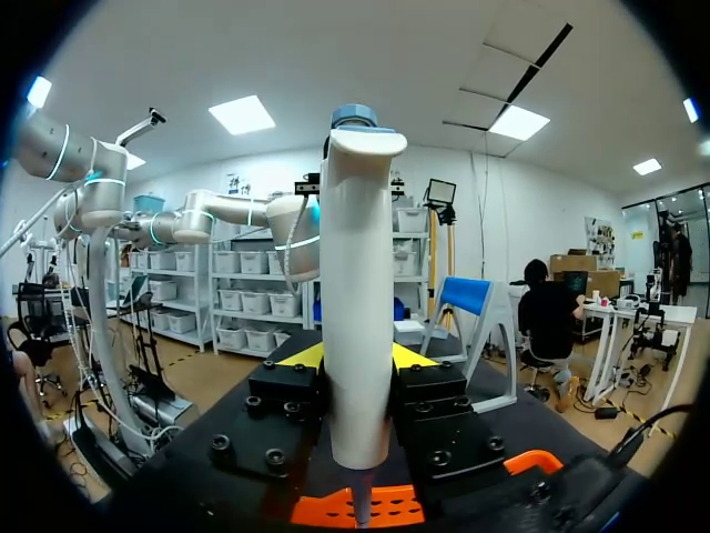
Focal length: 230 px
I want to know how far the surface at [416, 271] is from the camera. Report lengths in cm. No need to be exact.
260cm

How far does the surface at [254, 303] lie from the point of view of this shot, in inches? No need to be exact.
88in

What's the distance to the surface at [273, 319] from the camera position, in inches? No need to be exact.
86in

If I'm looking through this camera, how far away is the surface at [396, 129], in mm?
2413mm

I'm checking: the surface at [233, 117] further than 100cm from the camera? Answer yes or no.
Yes

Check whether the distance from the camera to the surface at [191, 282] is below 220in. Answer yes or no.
Yes

